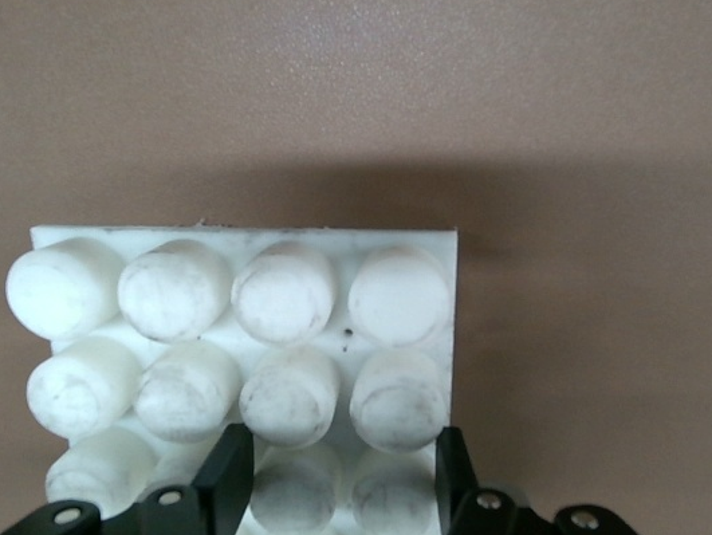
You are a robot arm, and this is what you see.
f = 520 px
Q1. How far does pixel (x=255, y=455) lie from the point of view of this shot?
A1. 6.3in

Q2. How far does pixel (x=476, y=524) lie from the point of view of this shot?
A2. 4.1in

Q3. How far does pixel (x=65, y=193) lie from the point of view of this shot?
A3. 6.3in

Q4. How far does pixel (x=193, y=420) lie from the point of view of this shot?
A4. 5.9in

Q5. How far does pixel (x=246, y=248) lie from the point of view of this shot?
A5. 5.9in

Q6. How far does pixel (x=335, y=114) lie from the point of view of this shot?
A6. 5.7in

